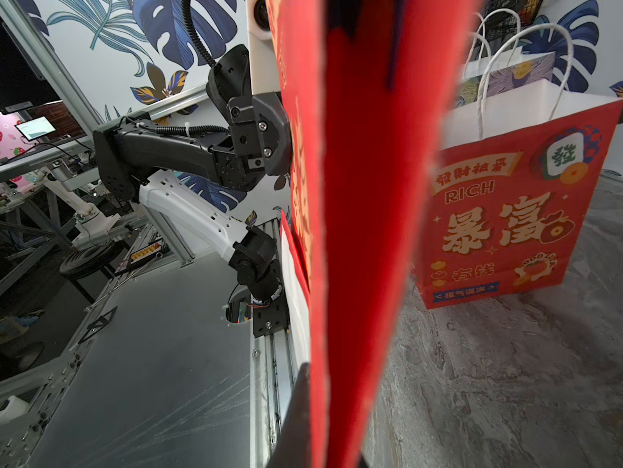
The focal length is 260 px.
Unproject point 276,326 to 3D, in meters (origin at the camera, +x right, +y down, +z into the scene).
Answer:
(-0.068, 0.167, 0.514)

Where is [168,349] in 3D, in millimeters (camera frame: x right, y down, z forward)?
(-305, 228, 568)

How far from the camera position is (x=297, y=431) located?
65 mm

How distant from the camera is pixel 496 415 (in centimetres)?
31.5

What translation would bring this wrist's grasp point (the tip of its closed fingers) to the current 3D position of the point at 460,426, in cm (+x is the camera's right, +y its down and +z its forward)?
(17.9, 17.0, 22.3)

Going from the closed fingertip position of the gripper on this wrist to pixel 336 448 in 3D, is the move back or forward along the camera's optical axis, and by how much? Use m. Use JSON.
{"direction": "back", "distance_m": 0.036}

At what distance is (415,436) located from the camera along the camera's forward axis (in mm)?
326

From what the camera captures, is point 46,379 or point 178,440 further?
point 46,379

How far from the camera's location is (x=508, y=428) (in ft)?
0.997

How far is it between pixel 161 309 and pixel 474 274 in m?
0.703

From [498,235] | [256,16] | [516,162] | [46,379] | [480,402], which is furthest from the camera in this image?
[46,379]

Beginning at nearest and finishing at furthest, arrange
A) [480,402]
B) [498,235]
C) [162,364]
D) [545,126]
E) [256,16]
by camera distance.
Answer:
[256,16], [545,126], [480,402], [498,235], [162,364]

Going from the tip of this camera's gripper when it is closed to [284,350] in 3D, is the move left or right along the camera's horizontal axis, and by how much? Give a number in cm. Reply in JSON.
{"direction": "left", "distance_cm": 5.1}

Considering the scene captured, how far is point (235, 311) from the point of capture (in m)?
0.589

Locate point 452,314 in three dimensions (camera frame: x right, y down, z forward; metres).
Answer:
(0.233, 0.123, 0.427)

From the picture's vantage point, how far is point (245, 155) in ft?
1.150

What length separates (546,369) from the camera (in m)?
0.332

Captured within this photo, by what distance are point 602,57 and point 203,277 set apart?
3.357 feet

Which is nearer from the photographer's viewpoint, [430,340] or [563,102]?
[563,102]

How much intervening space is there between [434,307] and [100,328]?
2.641 ft

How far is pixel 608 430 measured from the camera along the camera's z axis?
27.6 centimetres

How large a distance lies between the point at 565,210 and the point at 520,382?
0.214 m

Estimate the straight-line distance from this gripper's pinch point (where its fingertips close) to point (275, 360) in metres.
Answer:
0.414

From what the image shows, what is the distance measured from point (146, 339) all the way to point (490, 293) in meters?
0.708

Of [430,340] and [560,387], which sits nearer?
[560,387]

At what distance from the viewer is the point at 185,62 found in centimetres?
60.1

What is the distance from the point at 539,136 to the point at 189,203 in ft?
1.679
